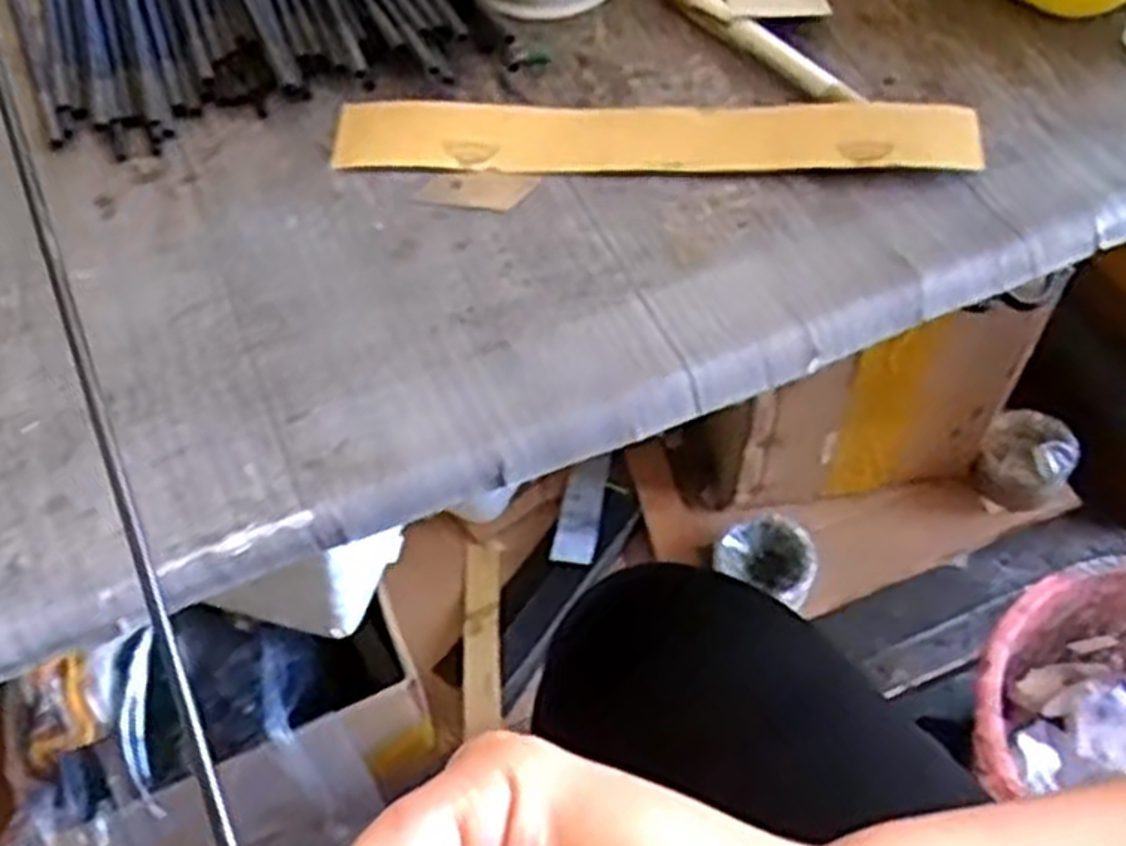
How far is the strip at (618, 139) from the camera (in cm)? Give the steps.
Edges: (333, 135), (980, 135)
Physical size ~ 23.2 cm
Size in pixels = 980 - 333 = 647 px
Focal length ~ 1090 px
Depth = focal length * physical size / size in pixels = 1090 * 23.2 / 647 = 39.1 cm
